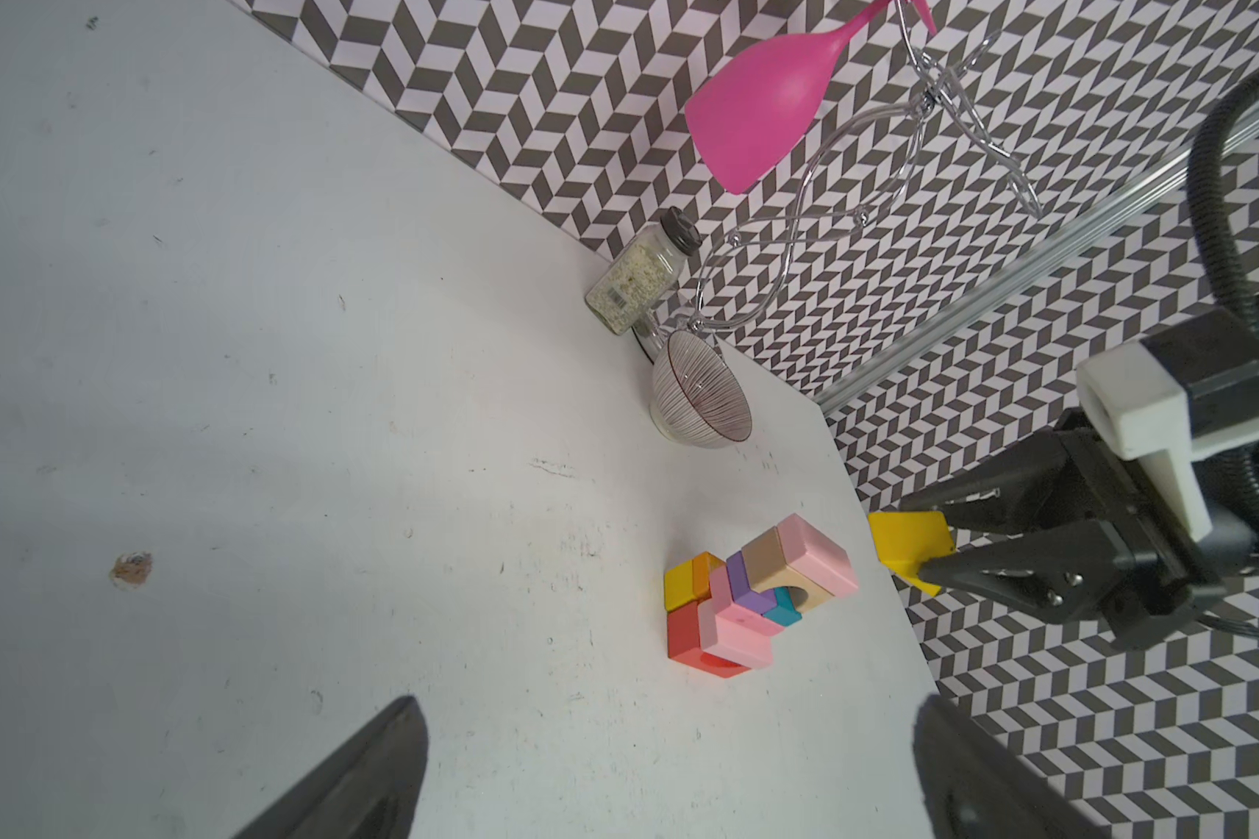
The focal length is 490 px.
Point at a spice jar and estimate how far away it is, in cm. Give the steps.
Location: (638, 284)
Edge pixels: (596, 315), (693, 226)
Size in pixels = √((693 − 596)² + (315 − 226)²) = 132 px
Real size ≈ 11.9 cm
Distance = focal length × real size ÷ size in pixels = 490 × 11.9 ÷ 132 = 44.2 cm
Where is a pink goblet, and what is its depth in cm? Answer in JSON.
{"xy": [763, 117], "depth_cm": 38.2}
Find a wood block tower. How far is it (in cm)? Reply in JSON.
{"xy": [749, 598], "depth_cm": 32.0}
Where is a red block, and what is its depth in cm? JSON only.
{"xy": [685, 634], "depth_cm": 33.7}
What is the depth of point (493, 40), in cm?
40.8
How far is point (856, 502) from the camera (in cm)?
78.7
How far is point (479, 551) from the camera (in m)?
0.274
